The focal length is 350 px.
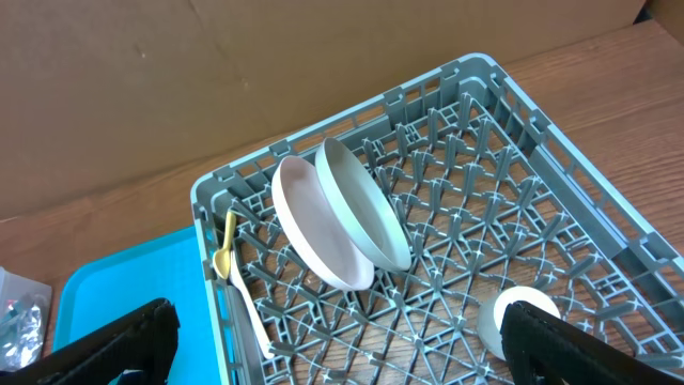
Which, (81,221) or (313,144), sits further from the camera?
(81,221)

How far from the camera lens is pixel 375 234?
1.367ft

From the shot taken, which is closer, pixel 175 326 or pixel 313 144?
pixel 175 326

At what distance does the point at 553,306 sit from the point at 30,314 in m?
0.752

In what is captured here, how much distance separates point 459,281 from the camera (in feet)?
1.509

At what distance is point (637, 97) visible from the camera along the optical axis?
1.750 ft

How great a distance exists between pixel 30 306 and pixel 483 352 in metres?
0.702

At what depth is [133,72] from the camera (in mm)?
500

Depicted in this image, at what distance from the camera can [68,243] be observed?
670 millimetres

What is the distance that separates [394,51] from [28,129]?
0.607m

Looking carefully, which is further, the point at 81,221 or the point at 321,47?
the point at 81,221

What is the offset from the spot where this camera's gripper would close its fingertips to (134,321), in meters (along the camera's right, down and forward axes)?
(-0.045, -0.006, -0.018)

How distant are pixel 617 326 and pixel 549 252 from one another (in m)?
0.103

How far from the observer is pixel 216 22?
46.1cm

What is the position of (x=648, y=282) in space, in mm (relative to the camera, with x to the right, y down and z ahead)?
(341, 102, 379)

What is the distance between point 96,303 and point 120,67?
394mm

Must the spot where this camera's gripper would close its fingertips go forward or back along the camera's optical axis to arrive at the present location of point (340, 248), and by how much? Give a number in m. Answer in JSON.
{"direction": "forward", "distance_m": 0.324}

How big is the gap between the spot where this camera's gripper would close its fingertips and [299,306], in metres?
0.417

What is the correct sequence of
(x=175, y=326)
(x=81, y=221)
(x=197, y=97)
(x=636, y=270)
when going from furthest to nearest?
(x=81, y=221)
(x=197, y=97)
(x=636, y=270)
(x=175, y=326)

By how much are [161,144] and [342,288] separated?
0.468m

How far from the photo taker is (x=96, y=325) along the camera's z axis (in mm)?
567

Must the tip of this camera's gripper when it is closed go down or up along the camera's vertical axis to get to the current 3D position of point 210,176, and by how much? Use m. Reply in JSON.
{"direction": "up", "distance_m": 0.056}

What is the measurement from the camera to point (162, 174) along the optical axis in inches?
27.43

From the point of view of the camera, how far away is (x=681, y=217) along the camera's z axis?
1.451 feet

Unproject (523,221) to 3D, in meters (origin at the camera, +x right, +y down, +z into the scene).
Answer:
(0.256, 0.043, 0.479)

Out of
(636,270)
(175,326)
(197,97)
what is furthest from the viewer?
(197,97)

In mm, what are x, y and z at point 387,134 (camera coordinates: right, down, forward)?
(81, -94, 579)
